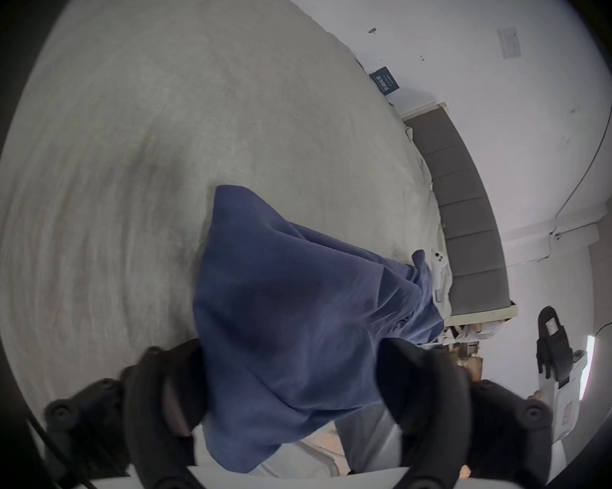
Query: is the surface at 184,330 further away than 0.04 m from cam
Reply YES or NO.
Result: YES.
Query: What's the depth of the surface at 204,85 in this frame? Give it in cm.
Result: Approx. 10.5 cm.
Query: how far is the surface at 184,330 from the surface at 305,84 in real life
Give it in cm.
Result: Approx. 28.6 cm.
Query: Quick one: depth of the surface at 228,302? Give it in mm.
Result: Approx. 100 mm.
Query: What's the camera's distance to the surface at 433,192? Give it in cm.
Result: Approx. 80.3 cm.
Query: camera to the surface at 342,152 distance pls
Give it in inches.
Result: Approx. 9.5 in.
